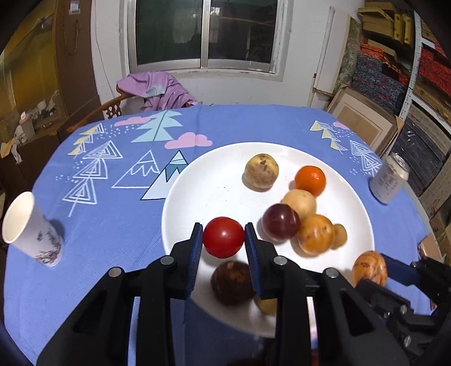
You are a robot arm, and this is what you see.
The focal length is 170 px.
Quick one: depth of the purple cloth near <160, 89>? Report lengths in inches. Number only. 30.1
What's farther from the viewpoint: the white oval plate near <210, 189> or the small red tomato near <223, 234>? white oval plate
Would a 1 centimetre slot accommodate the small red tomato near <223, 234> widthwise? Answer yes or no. No.
